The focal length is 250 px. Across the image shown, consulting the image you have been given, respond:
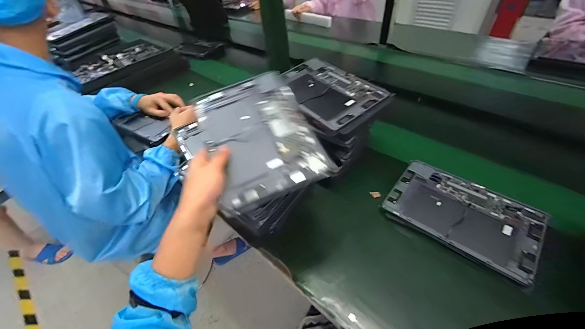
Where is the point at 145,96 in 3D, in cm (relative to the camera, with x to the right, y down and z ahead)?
(-49.7, -23.0, 84.7)

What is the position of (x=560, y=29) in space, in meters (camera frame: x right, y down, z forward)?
(1.083, -0.545, 1.012)

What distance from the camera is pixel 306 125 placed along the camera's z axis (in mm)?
426

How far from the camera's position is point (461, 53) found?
122.4cm

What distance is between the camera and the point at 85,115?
0.502m

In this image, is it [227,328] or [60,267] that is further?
[60,267]

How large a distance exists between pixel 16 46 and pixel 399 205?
0.856 meters

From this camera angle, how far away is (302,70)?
662mm

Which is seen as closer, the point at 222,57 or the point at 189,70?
the point at 189,70

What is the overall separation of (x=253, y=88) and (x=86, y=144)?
355 millimetres

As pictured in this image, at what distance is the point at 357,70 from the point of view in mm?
1240

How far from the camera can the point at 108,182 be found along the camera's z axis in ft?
1.768

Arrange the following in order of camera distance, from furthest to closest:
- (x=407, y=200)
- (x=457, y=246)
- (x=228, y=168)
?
1. (x=407, y=200)
2. (x=457, y=246)
3. (x=228, y=168)

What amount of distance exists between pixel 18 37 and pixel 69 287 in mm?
1174

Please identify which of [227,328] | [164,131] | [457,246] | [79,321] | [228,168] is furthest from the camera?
[79,321]

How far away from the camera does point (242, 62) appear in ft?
4.519

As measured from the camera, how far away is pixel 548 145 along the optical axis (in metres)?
0.672

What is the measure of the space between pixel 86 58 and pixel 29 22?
2.337ft

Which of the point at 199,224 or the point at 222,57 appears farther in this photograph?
the point at 222,57

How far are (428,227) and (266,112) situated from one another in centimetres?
37.4

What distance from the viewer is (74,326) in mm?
1113

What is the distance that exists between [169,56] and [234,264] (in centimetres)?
97.0

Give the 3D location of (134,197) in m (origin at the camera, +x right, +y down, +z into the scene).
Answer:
(-0.370, 0.077, 0.587)
